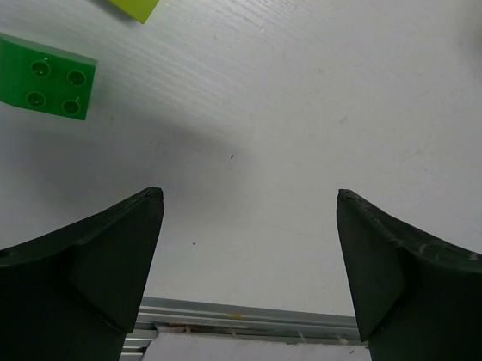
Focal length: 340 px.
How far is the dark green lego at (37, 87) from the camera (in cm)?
17.5
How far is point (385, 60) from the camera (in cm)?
26.2
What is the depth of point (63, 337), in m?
0.08
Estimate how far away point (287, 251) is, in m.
0.32
